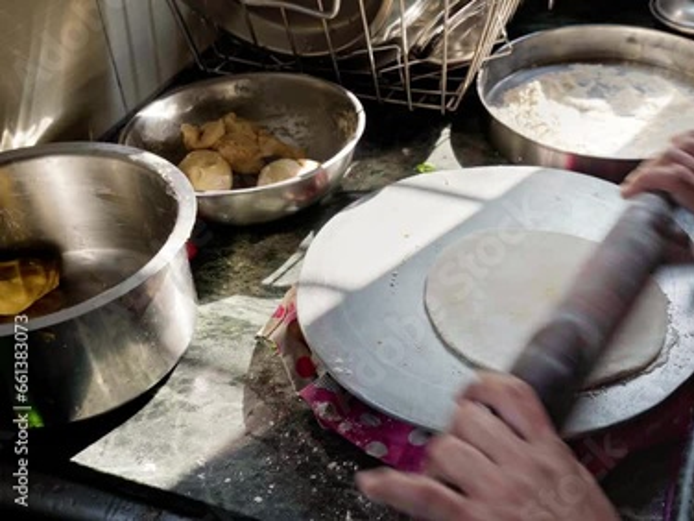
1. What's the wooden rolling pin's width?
approximately 4cm
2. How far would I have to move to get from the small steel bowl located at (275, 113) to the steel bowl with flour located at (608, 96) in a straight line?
approximately 31cm
